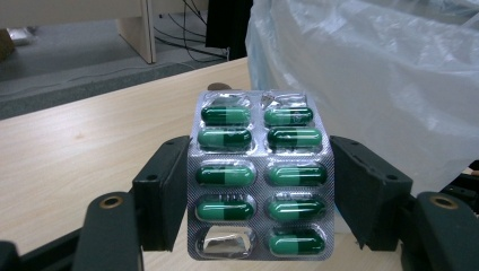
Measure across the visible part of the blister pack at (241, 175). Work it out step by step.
Physical size ~ 5.2 cm
Edges: (188, 175), (333, 175)
Size in pixels = 333 - 188 = 145 px
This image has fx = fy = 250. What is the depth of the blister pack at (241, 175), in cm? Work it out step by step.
Depth = focal length * physical size / size in pixels = 250 * 5.2 / 145 = 9.0 cm
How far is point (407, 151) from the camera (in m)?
0.154
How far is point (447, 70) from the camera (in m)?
0.127
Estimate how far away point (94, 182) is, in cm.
30.1
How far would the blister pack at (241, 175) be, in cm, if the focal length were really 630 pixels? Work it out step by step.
Depth = focal length * physical size / size in pixels = 630 * 5.2 / 145 = 22.6 cm
